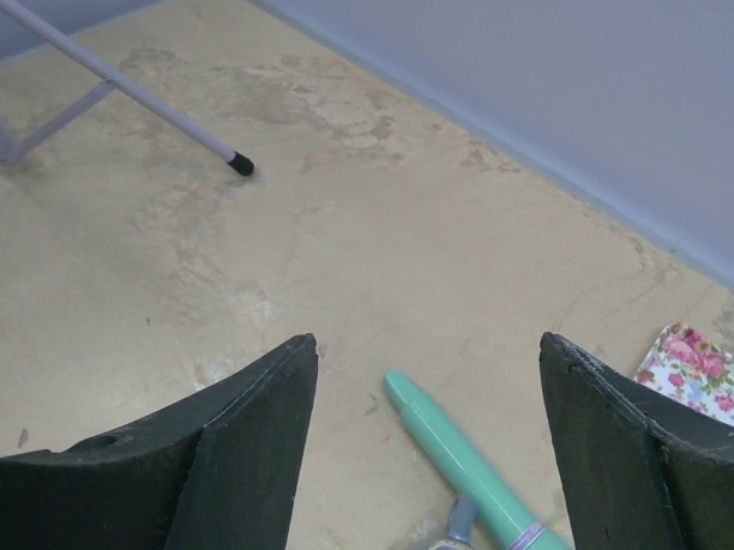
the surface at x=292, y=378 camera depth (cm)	12
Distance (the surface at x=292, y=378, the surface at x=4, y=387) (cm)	44
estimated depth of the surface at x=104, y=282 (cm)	52
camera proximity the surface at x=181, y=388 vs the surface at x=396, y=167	surface at x=181, y=388
